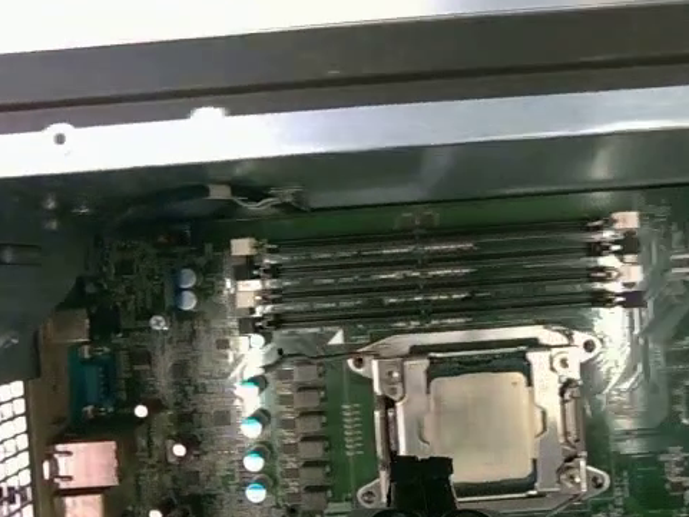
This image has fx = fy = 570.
Tell me the distance from the viewpoint to the case wall at pixel 357,72.
Answer: 3.3 in.
Tell me the distance from the viewpoint to the surface at 238,375.
Answer: 9.3 in.
Tell me the distance from the viewpoint to the surface at 310,308.
Answer: 9.2 in.
Tell me the distance from the viewpoint to the cpu cover at pixel 406,407.
Answer: 8.9 in.
